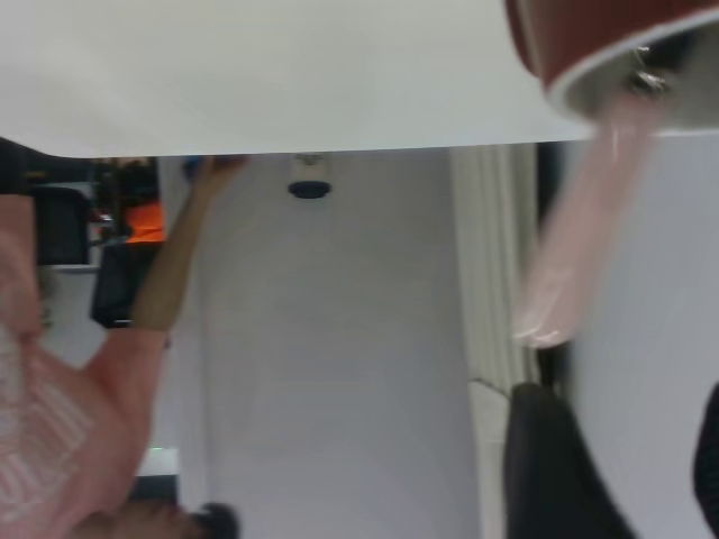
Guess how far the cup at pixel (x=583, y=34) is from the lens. Around 0.08 m
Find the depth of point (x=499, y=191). Around 1.10 m
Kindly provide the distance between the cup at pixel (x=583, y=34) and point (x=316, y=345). Around 1.41 m
